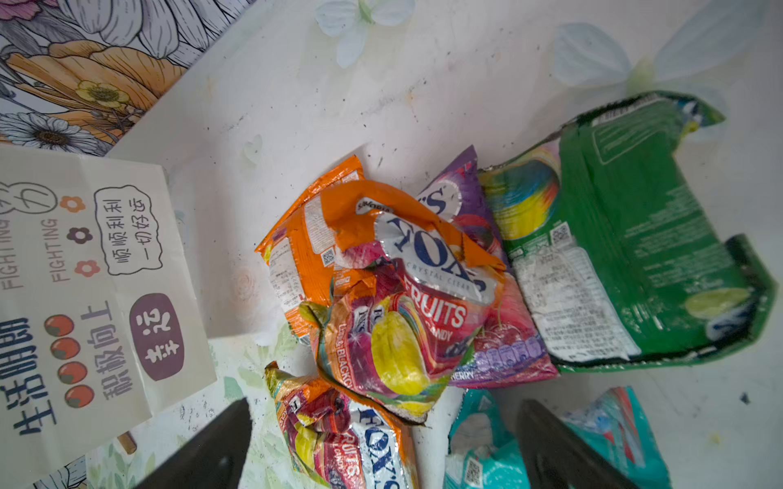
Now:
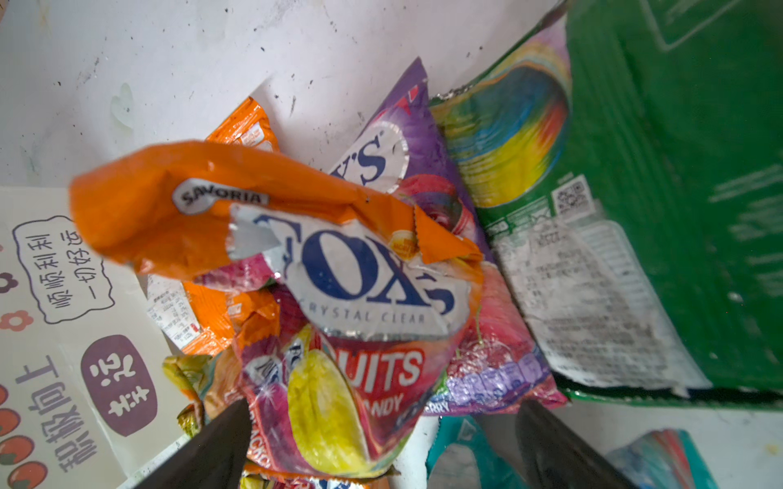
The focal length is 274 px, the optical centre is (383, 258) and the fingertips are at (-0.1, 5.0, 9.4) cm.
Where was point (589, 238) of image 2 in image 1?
[569, 258]
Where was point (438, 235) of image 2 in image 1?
[477, 250]
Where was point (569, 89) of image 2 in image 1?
[559, 175]
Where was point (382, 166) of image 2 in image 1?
[443, 206]
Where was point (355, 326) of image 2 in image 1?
[434, 281]
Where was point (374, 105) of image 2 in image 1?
[439, 169]
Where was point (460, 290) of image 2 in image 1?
[489, 282]
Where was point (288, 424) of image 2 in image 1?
[370, 356]
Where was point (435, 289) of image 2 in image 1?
[475, 277]
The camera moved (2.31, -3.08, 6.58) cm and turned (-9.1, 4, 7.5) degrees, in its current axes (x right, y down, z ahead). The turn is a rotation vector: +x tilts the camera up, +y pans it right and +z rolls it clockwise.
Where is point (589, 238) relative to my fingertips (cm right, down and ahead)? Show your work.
Same point in image 1: (569, 258)
Lens distortion: small
With the camera's turn undone = (569, 258) rotated by (9.1, -4, -7.5) degrees = (541, 193)
Shift in x = 541 - 589 = -48 px
Pixels from centre = 541 - 383 = 158 px
Depth = (focal length * move right - pixels from centre * move ahead) / shift = (274 * 2.31 - 158 * 6.58) / (-48) = (632.94 - 1039.64) / (-48) = -406.7 / (-48) = 8.5 cm
Right of the camera = (x - centre x) * depth / focal length = (589 - 383) * 8.5 / 274 = 6.4 cm
Down from the camera = (y - centre y) * depth / focal length = (238 - 258) * 8.5 / 274 = -0.6 cm
From the fingertips = (right, down, depth) - fingertips = (6.4, -0.6, 8.5) - (-0.1, 5.0, 9.4) = (6.5, -5.6, -0.9) cm
Between the fingers? no
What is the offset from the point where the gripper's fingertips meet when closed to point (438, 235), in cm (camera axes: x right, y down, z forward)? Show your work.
Same point in image 1: (477, 250)
Lens distortion: small
With the camera's turn undone = (477, 250) rotated by (9.1, -4, -7.5) degrees = (453, 196)
Shift in y = 196 - 235 = -39 px
Pixels from centre = 196 - 258 = -62 px
Depth = (focal length * move down - pixels from centre * move ahead) / shift = (274 * (-3.08) - (-62) * 6.58) / (-39) = (-843.92 - (-407.96)) / (-39) = -435.96 / (-39) = 11.2 cm
Right of the camera = (x - centre x) * depth / focal length = (438 - 383) * 11.2 / 274 = 2.2 cm
Down from the camera = (y - centre y) * depth / focal length = (235 - 258) * 11.2 / 274 = -0.9 cm
From the fingertips = (right, down, depth) - fingertips = (2.2, -0.9, 11.2) - (-0.1, 5.0, 9.4) = (2.3, -5.9, 1.8) cm
Between the fingers? no
